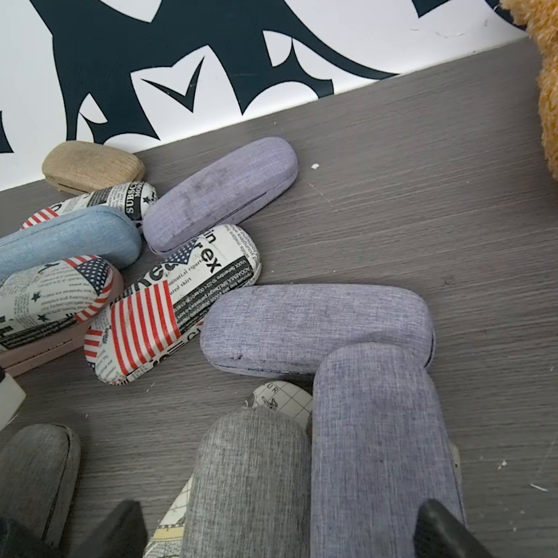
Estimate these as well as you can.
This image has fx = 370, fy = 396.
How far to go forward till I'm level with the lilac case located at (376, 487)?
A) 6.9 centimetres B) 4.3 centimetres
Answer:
B
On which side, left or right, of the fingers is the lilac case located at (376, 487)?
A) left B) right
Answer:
B
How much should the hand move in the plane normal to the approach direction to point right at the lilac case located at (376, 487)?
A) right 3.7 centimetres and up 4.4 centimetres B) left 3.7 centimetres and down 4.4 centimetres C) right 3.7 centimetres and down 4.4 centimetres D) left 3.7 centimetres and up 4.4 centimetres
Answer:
C
